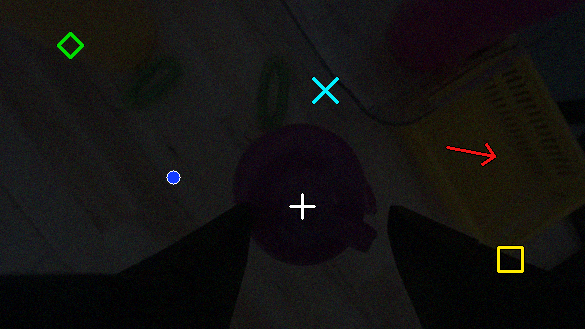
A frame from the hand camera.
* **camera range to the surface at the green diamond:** 19.8 centimeters
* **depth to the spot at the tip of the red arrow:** 30.2 centimeters
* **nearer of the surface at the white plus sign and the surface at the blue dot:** The surface at the white plus sign
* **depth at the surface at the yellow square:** 6.5 centimeters
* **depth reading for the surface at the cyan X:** 28.9 centimeters
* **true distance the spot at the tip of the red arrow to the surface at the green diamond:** 37.7 centimeters
